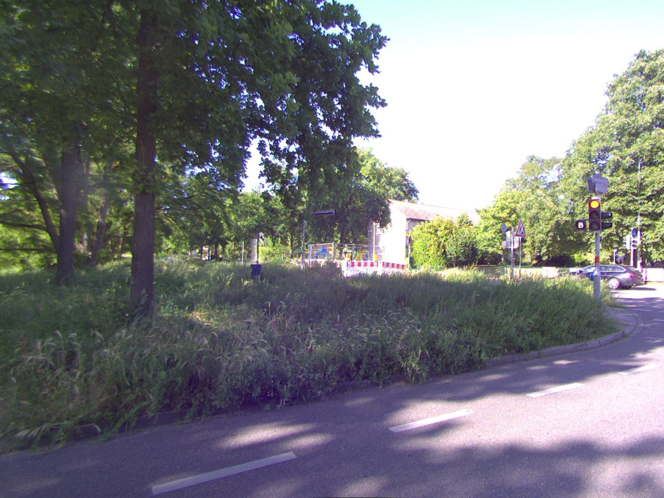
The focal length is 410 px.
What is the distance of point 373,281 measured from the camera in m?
8.87

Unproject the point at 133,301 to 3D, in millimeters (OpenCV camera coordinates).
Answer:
(-2618, 674, 5600)

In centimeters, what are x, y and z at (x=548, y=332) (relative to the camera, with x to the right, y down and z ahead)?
(386, 143, 703)

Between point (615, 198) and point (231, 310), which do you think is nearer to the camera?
point (231, 310)

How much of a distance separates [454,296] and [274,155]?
15.4ft

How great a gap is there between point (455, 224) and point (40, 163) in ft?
138

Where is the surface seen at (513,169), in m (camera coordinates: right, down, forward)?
(26.41, -11.09, 57.57)

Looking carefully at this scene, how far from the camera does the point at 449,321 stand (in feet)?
21.5

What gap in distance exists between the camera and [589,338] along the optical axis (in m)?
7.26

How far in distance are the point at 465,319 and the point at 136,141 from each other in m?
5.42

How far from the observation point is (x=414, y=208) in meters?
61.1

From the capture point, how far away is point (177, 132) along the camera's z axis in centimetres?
549

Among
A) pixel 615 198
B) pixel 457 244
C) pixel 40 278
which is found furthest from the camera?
pixel 457 244

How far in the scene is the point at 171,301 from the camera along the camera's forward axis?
7.41 metres

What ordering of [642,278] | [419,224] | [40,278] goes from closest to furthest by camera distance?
[40,278] < [642,278] < [419,224]

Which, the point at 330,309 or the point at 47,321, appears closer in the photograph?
the point at 47,321

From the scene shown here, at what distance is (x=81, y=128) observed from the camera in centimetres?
957

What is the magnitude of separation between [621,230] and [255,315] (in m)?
30.6

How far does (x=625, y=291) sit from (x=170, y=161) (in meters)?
20.2

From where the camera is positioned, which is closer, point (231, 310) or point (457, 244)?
point (231, 310)

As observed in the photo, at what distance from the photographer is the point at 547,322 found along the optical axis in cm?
711

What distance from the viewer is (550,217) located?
99.6ft

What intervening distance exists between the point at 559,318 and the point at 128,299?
277 inches
